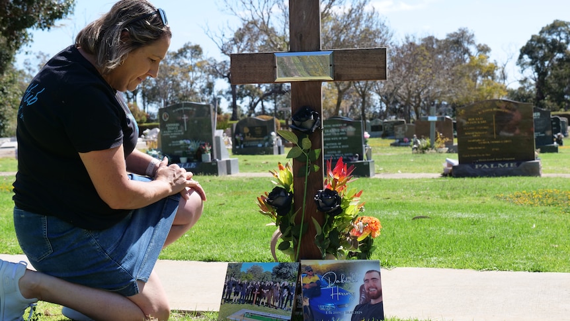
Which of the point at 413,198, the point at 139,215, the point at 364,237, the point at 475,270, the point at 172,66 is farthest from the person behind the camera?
the point at 172,66

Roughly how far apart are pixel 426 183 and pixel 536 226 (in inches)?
193

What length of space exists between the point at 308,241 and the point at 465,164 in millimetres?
9894

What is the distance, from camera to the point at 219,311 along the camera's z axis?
10.2 feet

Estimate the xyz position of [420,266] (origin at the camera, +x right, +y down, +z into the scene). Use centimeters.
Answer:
(99, 78, 434)

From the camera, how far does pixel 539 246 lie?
4.96 metres

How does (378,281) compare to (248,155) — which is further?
(248,155)

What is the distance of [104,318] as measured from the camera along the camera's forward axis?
8.88ft

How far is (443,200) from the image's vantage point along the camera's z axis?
337 inches

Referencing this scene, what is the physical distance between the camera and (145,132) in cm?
3809

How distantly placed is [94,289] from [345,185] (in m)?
1.46

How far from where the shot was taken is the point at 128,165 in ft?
10.7

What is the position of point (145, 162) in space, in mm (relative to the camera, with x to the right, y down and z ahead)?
(-764, 11, 3229)

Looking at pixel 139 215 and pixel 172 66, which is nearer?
pixel 139 215

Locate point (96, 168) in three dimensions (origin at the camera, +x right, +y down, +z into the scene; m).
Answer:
(-0.79, 0.03, 2.49)

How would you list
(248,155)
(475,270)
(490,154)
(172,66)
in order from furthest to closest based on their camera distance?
1. (172,66)
2. (248,155)
3. (490,154)
4. (475,270)

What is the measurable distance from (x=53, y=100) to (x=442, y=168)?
13.4m

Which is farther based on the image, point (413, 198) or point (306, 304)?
point (413, 198)

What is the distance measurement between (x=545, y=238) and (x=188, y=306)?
3.51 meters

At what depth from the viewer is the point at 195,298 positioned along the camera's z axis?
351cm

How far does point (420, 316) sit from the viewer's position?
308 centimetres

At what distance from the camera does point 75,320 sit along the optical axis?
3008 mm

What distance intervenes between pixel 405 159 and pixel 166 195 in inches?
667
